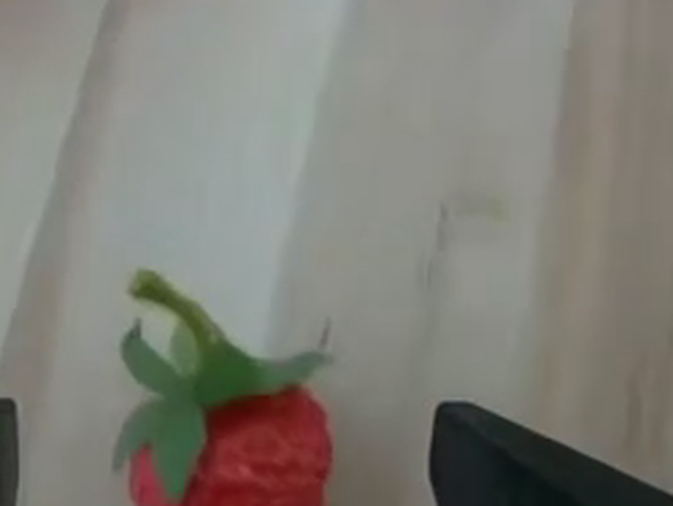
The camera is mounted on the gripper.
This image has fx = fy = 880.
How far off is the surface at x=60, y=133 from whoever took this picture in centimeters? No need to be exact. 16 cm
So how far away from us is the surface at x=374, y=33 in this picture in centimeters? No need to be exact. 18 cm
What's the camera's distance to the surface at x=39, y=488 in centimeters? No need to be exact. 15 cm
Compute the norm of the vector from the surface at x=39, y=488 to the surface at x=136, y=171. [centimeters] No need to be exact. 6 cm
Nearer to camera: the surface at x=28, y=255, or the surface at x=547, y=472? the surface at x=547, y=472
What depth does the camera see the surface at x=374, y=472 at in centimeters? No need to be exact. 16 cm
The surface at x=136, y=171: less than 30 cm from camera? yes
